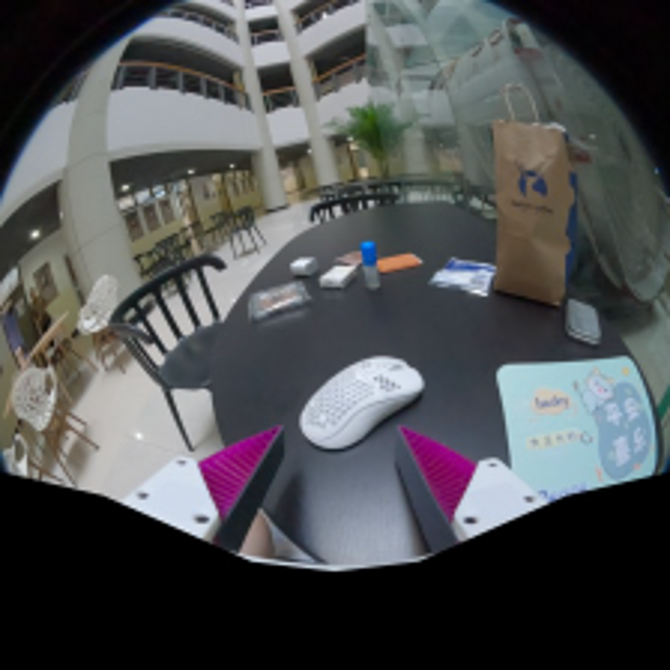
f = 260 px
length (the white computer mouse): 11.1 centimeters
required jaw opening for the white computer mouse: 5.4 centimeters
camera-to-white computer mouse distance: 21.8 centimeters
